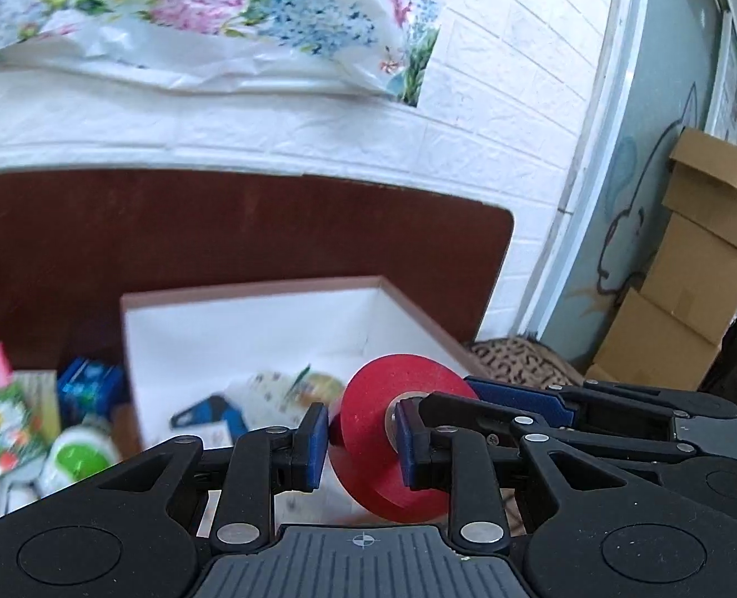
**Question:** What distance is the spot at (571, 256) from the camera at?
A) 3.182m
B) 1.596m
C) 0.800m
**Answer:** C

**Question:** the spot at (108, 191) further than 0.54m from cam
A) Yes
B) No
**Answer:** B

**Question:** What's nearer the camera in this picture, the spot at (119, 94) or the spot at (146, 345)?
A) the spot at (146, 345)
B) the spot at (119, 94)
**Answer:** B

**Question:** the depth at the spot at (221, 86)?
A) 0.147m
B) 0.702m
C) 0.321m
**Answer:** C

